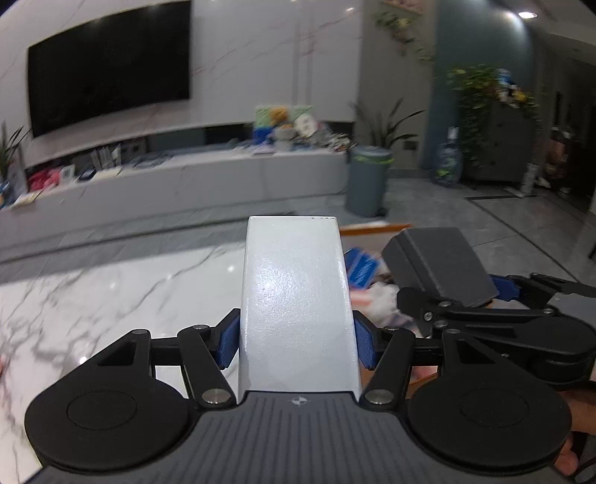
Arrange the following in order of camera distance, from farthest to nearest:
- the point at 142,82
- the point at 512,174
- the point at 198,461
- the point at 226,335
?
1. the point at 512,174
2. the point at 142,82
3. the point at 226,335
4. the point at 198,461

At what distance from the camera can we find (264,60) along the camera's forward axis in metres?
1.360

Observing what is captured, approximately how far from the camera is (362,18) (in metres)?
1.336

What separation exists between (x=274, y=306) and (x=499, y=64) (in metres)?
2.960

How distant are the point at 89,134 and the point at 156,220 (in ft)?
2.441

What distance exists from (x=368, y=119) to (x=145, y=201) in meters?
1.529

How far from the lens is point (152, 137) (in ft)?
4.658

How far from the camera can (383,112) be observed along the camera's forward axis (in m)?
1.756

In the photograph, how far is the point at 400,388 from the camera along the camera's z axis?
6.2 cm

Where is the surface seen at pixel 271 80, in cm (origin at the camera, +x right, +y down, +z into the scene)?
(-18.0, -100.6, 144.5)

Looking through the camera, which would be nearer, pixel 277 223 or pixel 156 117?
pixel 277 223

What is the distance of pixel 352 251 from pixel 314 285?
312mm

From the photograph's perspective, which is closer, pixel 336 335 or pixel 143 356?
pixel 143 356

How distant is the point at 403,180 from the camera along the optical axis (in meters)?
2.121

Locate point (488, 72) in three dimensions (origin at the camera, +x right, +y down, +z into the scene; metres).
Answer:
(1.518, -1.420, 1.520)

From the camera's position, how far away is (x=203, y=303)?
1.410 ft

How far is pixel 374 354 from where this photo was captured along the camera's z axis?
9.8 cm
